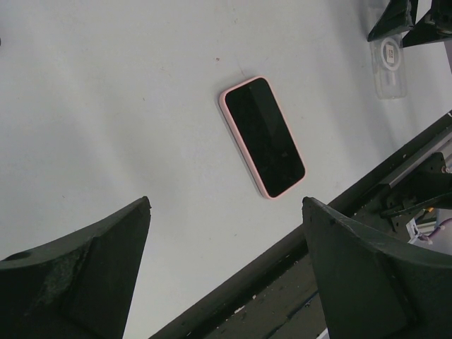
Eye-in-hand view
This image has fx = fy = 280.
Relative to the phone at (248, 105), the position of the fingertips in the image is lower.
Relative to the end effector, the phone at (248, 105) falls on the right.
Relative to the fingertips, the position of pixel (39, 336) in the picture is lower.
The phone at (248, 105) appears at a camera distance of 0.34 metres.
